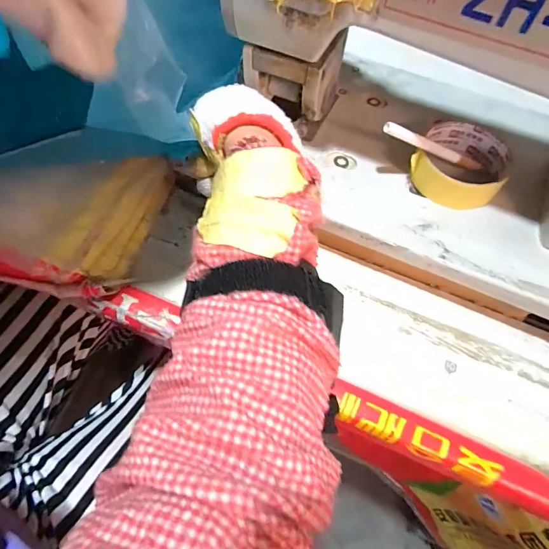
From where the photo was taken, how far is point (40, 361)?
44.8cm

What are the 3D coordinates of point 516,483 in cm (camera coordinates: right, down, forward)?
(18.0, 15.5, 29.1)

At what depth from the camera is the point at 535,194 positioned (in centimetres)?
36.8

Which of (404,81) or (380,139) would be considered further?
(404,81)

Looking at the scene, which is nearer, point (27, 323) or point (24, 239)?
point (24, 239)

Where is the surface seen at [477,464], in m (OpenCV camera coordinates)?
(0.152, 0.142, 0.293)

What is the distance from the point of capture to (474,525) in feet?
1.910

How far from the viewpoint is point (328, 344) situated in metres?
0.189

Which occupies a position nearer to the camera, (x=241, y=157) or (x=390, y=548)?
(x=241, y=157)

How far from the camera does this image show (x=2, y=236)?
0.345 meters

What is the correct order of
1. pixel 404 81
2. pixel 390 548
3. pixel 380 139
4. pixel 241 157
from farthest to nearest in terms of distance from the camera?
pixel 390 548, pixel 404 81, pixel 380 139, pixel 241 157

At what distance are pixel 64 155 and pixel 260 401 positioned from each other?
0.930 ft

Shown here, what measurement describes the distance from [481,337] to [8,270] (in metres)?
0.422

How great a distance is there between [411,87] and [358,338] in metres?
0.292

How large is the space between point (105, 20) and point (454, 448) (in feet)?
1.138

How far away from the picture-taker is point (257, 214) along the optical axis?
0.209m

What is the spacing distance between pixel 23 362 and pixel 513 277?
1.617ft

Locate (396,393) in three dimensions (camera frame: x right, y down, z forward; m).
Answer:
(0.099, 0.096, 0.319)

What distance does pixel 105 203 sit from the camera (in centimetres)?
37.2

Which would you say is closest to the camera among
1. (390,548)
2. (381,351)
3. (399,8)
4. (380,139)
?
(399,8)

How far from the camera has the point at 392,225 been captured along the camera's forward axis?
33.4 cm

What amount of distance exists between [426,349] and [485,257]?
3.63 inches

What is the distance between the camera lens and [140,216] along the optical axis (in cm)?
37.6
